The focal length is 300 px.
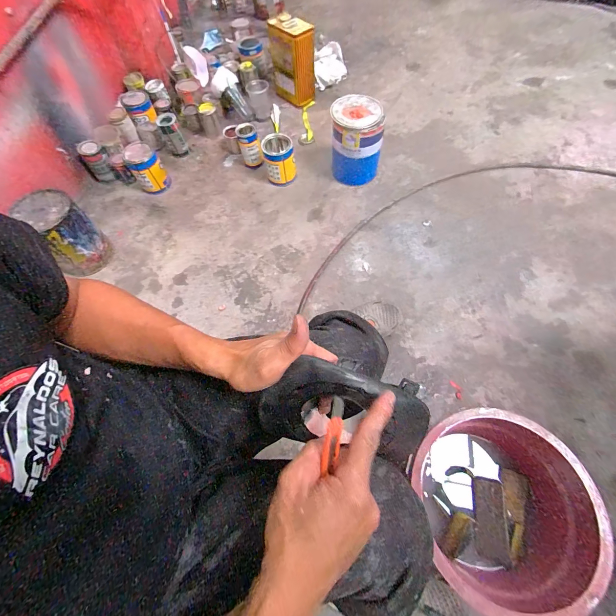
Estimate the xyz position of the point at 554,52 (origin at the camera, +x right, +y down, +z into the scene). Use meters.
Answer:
(1.030, -1.071, 1.273)

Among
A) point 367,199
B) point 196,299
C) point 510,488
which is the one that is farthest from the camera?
point 367,199

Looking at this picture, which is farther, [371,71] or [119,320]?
[371,71]

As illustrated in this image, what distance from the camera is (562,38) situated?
1299 millimetres

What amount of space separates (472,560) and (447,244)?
0.766m

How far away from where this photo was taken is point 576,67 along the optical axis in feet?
4.054

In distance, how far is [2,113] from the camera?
0.792m

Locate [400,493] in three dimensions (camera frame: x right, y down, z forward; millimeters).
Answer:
(90, 181, 297)

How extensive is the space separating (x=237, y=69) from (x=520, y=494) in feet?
5.266

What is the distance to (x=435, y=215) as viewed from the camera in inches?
38.83

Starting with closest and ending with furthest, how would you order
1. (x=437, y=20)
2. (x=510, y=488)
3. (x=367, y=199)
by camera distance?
(x=510, y=488), (x=367, y=199), (x=437, y=20)

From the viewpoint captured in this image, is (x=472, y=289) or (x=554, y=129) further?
(x=554, y=129)

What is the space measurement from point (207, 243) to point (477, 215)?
2.852 ft

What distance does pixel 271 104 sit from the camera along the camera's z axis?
1262 mm

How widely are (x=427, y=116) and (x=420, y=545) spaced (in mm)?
1362

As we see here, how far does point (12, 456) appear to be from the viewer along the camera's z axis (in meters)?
0.186

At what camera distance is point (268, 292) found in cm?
89.6

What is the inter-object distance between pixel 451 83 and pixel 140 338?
1.521 meters

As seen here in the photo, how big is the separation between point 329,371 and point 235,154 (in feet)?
3.685

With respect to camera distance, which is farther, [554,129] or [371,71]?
[371,71]

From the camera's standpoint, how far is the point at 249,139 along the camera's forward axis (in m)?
1.019

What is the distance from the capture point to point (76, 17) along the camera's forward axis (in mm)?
937

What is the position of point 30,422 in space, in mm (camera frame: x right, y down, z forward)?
(-187, 77, 205)
